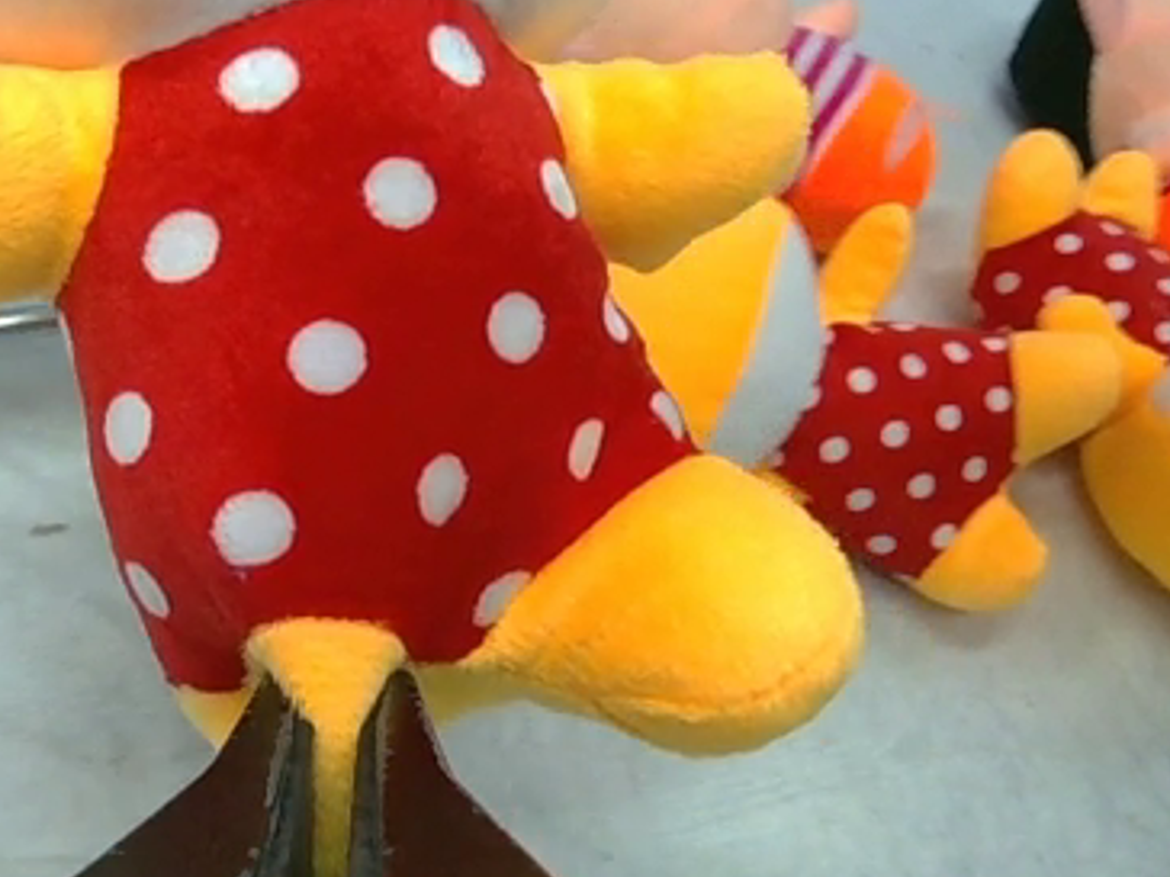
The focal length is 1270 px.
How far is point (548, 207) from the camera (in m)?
0.142
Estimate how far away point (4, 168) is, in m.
0.129
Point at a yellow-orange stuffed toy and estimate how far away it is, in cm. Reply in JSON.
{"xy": [62, 69], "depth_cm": 13.9}
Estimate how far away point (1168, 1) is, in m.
0.495
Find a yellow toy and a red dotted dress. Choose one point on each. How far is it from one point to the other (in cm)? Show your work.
Yellow toy: at (898, 428), depth ≈ 39.9 cm
Red dotted dress: at (368, 387), depth ≈ 13.1 cm
Offset in the image plane ≈ 16.2 cm
Depth offset = 39.9 − 13.1 = 26.8 cm
Total distance = √(offset in the image plane² + depth offset²) = √(16.2² + 26.8²) = 31.3 cm
